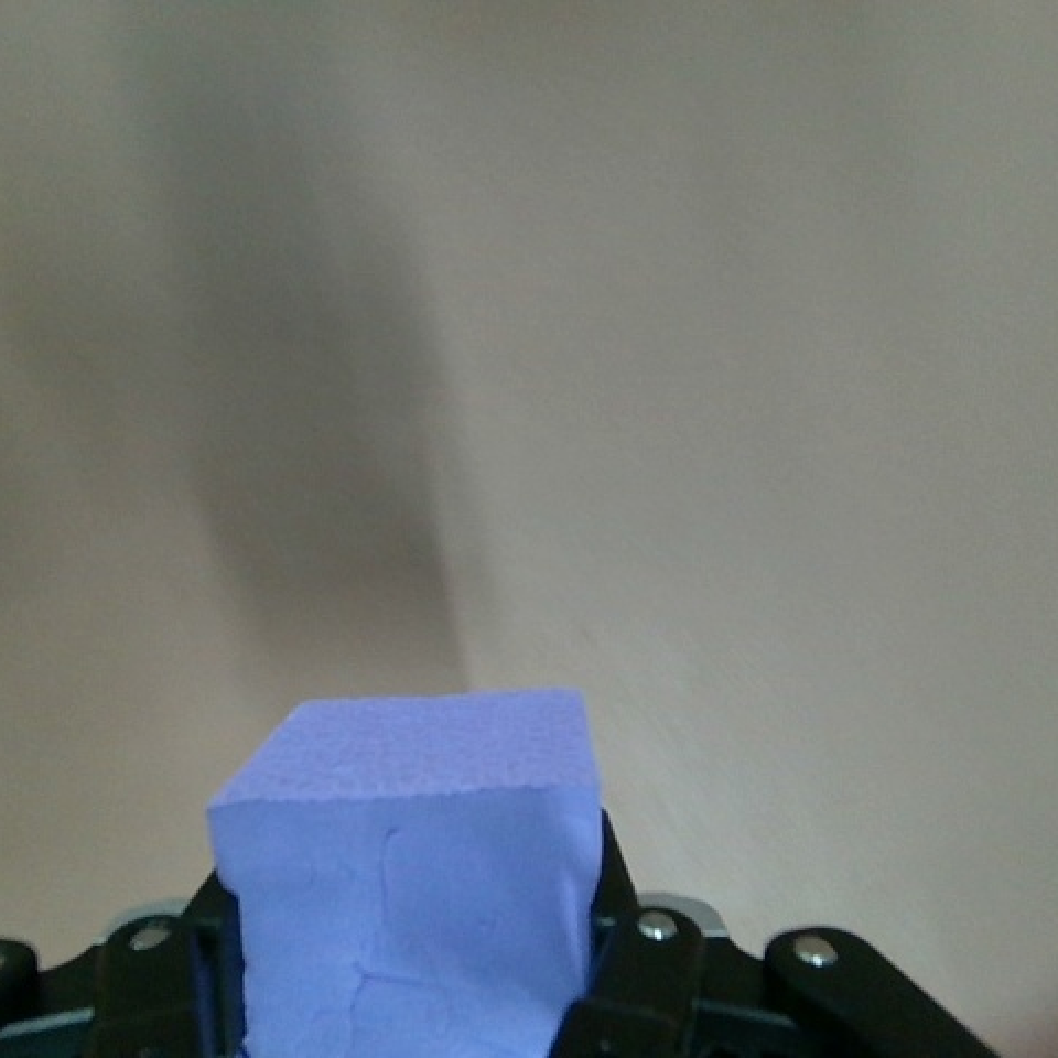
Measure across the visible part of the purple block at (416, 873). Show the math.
Real size ≈ 5.5 cm
Edge pixels: (221, 873), (598, 873)
Size in pixels = 598 - 221 = 377 px
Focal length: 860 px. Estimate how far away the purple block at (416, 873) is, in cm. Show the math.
Distance = focal length × real size / size in pixels = 860 × 5.5 / 377 = 12.5 cm
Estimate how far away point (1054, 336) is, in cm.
30.3
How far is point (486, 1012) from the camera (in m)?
0.123
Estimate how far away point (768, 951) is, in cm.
10.8
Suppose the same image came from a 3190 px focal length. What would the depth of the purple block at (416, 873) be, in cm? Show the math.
Distance = focal length × real size / size in pixels = 3190 × 5.5 / 377 = 46.5 cm
